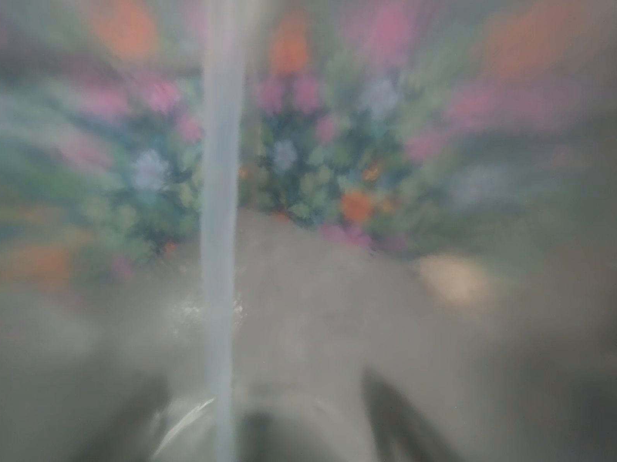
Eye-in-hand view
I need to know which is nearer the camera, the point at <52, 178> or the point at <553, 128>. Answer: The point at <52, 178>.
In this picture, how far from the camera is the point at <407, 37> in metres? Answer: Approximately 0.547m.
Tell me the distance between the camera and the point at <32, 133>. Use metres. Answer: Approximately 0.359m.
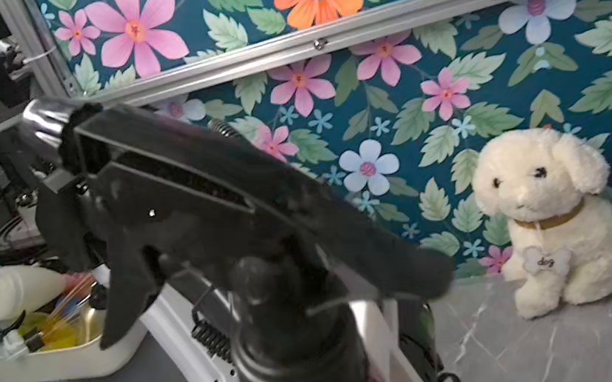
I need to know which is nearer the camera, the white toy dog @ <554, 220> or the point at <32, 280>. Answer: The white toy dog @ <554, 220>.
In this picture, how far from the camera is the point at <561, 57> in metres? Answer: Approximately 0.627m.
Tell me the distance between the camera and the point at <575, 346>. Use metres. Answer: Approximately 0.627m.
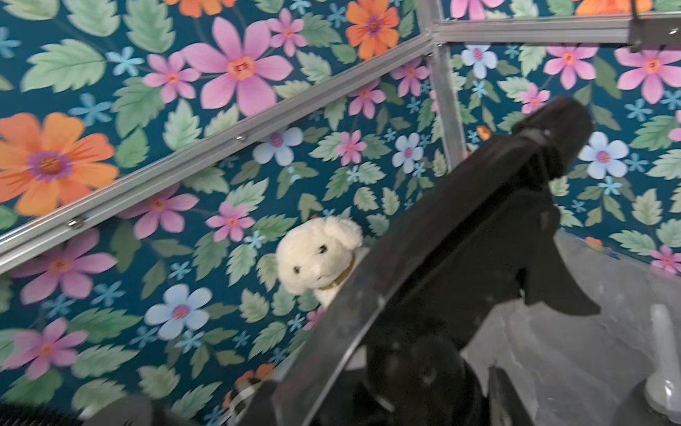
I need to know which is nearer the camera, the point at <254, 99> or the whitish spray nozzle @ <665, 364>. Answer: The whitish spray nozzle @ <665, 364>.
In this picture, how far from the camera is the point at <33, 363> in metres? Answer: Approximately 0.560m.
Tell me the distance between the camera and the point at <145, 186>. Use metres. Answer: Approximately 0.527m.
